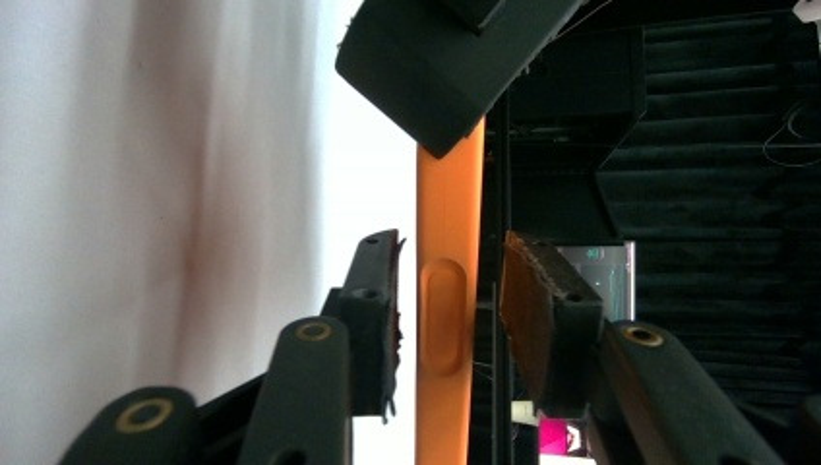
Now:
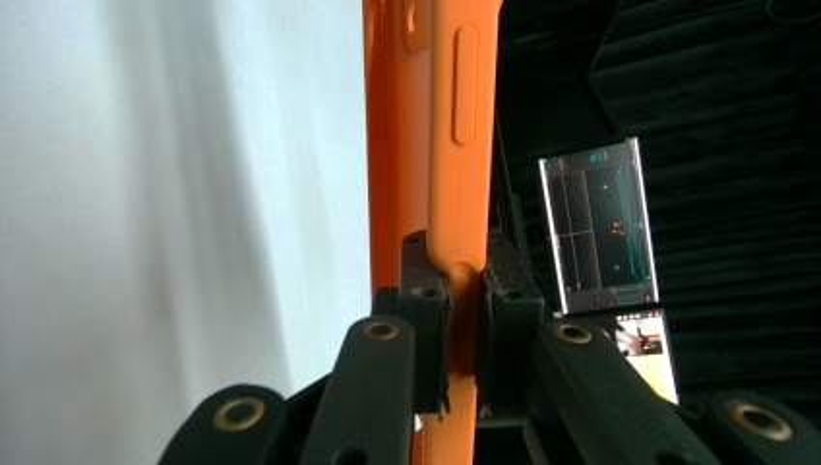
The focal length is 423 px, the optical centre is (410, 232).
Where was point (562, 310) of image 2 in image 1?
hidden
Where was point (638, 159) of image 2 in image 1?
[632, 262]
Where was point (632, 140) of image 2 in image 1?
[629, 244]
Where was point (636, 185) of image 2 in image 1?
[627, 286]
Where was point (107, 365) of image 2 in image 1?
out of view
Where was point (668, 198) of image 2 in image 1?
[654, 304]
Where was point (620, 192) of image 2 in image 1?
[611, 291]
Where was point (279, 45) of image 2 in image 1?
[361, 140]
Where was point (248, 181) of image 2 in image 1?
[321, 274]
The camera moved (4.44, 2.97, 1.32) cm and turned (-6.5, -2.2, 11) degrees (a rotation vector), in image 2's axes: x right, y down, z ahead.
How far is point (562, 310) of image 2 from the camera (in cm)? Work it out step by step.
Match in image 1: hidden, so can't triangulate
Depth by eye ≈ 126.0 cm
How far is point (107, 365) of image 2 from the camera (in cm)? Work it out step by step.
Match in image 1: out of view, so can't triangulate
Depth by eye ≈ 12.5 cm
